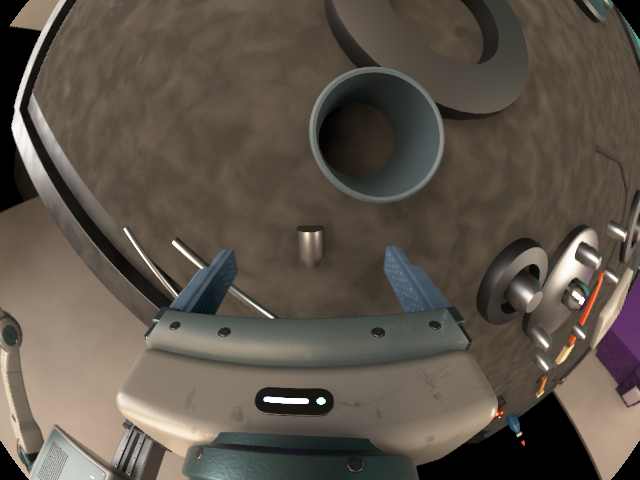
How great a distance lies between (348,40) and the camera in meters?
0.150

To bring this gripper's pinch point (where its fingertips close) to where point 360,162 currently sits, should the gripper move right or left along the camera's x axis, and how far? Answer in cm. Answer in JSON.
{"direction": "right", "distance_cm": 4.9}

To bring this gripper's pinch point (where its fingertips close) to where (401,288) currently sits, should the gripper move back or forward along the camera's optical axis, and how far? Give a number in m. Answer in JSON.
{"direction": "back", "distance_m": 0.035}

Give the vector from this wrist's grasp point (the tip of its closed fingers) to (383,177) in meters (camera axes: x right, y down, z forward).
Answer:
(0.065, -0.071, 0.032)

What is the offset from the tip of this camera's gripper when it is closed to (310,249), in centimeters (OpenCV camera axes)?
(-0.2, -0.5, 7.0)

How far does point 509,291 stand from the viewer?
26.1cm

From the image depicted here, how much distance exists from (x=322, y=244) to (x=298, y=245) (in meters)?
0.025

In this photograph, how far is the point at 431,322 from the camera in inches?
2.69

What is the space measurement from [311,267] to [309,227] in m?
0.044

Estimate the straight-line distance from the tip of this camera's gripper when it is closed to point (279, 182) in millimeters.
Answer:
104

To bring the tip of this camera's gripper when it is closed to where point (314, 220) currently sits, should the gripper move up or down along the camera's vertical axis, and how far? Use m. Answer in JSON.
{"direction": "up", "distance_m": 0.036}

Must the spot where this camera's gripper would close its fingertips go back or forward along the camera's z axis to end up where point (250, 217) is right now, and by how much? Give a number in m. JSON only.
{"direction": "forward", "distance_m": 0.079}

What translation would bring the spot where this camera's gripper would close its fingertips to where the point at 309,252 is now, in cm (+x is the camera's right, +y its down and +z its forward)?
(-0.3, -0.2, 7.1)

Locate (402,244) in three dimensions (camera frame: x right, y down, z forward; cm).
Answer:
(9.7, 0.5, 25.6)

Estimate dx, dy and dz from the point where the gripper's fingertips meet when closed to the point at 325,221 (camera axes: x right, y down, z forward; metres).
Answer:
(0.013, -0.035, 0.082)

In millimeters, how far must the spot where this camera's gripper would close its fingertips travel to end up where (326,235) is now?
91

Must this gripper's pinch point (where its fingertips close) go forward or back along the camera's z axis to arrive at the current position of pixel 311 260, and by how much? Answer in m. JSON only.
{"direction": "forward", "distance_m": 0.076}

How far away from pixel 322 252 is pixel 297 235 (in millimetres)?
32

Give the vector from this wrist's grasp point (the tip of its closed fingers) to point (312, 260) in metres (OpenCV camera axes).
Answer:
(0.000, 0.007, 0.076)

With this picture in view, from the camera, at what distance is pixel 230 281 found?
0.148 metres
